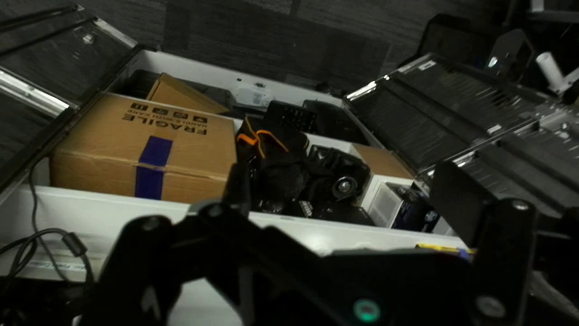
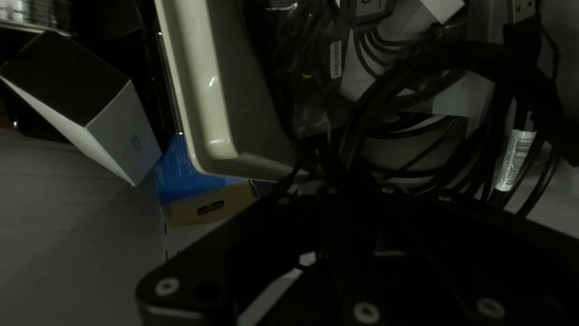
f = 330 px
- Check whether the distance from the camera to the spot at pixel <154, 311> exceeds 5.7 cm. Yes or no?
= Yes
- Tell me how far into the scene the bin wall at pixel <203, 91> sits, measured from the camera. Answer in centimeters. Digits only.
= 14.4
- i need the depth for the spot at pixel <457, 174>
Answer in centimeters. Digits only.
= 24.4
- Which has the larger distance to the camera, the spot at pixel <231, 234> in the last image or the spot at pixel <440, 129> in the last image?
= spot at pixel <440, 129> in the last image
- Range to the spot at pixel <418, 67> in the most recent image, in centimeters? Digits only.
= 14.8
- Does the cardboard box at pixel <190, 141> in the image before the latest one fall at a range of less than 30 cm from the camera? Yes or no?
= No
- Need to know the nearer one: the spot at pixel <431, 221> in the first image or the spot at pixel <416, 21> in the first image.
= spot at pixel <431, 221> in the first image
